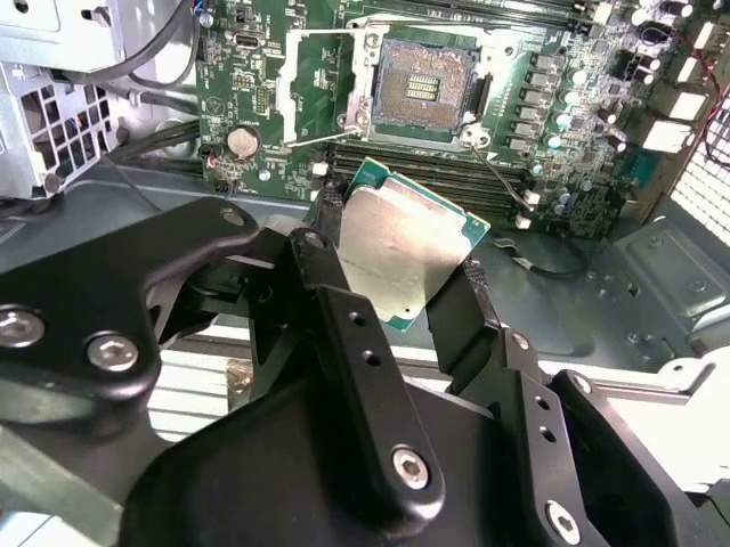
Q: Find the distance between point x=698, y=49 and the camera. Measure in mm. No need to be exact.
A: Roughly 253mm.
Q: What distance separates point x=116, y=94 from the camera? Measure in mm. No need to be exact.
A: Roughly 299mm.
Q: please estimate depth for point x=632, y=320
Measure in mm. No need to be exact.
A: Roughly 259mm.
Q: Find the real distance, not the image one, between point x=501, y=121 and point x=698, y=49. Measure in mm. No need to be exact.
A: Roughly 111mm.
